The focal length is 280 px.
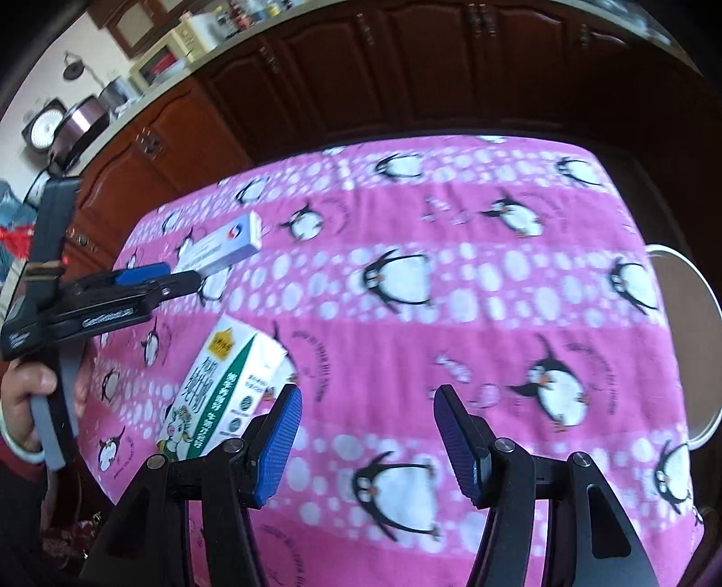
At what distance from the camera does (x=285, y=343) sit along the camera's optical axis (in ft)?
0.663

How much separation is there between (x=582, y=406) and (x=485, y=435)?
102 millimetres

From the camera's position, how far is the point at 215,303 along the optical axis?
245mm

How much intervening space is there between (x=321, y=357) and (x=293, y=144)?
132.6 cm

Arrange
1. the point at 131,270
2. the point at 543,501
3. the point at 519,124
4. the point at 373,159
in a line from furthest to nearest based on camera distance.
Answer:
the point at 519,124
the point at 373,159
the point at 131,270
the point at 543,501

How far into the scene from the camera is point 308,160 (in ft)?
0.995

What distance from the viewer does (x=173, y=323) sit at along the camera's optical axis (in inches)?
10.06

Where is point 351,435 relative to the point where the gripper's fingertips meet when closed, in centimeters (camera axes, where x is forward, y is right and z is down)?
(3.2, -0.8, 3.3)

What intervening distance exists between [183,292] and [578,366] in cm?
28.1

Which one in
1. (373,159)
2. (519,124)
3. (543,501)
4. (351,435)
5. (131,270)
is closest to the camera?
(543,501)

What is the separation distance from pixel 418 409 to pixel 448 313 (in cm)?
6.5

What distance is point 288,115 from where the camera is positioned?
0.972 meters

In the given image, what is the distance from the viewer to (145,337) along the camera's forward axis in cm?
26.6

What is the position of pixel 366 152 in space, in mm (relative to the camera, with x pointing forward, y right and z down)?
(276, 3, -191)

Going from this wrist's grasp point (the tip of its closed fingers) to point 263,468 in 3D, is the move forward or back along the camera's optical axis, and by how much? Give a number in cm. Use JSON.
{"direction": "back", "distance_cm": 5.7}

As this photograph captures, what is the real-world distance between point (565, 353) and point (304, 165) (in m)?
0.331

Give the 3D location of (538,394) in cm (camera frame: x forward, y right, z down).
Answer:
(13.7, 10.2, 4.3)

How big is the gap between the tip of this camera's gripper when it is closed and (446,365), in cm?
6.1

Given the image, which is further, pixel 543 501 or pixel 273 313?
pixel 273 313

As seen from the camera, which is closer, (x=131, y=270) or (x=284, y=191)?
(x=131, y=270)

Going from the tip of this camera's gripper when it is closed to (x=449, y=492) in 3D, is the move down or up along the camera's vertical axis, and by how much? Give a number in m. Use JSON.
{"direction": "down", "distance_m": 0.058}

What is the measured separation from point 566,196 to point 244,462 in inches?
11.36

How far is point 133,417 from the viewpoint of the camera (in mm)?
214

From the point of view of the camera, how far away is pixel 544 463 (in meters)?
0.065

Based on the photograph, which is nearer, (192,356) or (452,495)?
(452,495)

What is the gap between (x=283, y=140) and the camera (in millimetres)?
1103

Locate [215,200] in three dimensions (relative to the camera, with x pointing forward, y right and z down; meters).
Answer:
(0.337, -0.216, -0.176)
